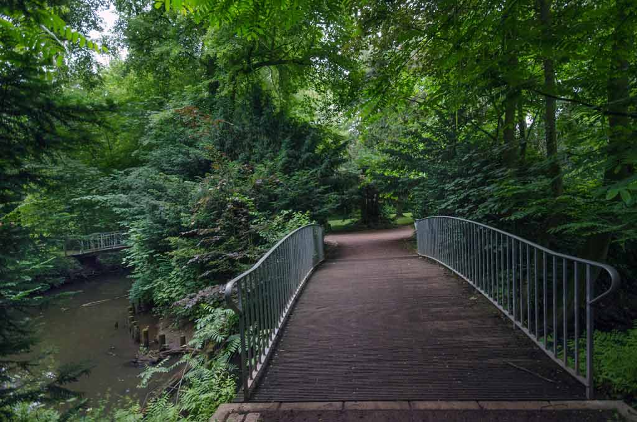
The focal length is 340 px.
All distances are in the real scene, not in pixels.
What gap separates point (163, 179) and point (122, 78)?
923cm

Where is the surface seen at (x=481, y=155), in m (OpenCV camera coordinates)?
(3.41, -1.15, 7.16)

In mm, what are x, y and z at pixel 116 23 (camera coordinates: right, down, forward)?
(-7861, -7304, 13352)

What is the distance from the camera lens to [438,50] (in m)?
5.95

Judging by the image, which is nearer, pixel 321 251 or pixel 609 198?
pixel 609 198

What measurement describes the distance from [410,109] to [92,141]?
1046 cm

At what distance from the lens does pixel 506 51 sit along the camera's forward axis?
3.61 m

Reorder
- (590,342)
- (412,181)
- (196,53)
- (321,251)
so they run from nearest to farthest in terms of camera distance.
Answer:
(590,342) < (321,251) < (412,181) < (196,53)

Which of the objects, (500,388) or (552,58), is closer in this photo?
(500,388)

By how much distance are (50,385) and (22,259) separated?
842 millimetres

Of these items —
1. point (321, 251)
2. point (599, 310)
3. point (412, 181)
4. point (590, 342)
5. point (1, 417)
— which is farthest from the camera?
point (412, 181)

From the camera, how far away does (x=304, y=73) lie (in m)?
12.4

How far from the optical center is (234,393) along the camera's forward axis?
3.75 metres

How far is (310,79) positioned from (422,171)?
601 centimetres

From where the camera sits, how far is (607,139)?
3.72 m

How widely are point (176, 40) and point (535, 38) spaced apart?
41.7ft

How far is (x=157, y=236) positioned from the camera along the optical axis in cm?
1032

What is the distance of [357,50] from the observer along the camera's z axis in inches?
367

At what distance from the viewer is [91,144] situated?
2465mm

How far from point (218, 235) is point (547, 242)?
6575 millimetres

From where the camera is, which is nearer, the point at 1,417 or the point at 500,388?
the point at 1,417

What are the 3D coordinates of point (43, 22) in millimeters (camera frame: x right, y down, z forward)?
(-1639, -1120, 2041)

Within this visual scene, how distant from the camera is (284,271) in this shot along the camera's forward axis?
4.71 meters
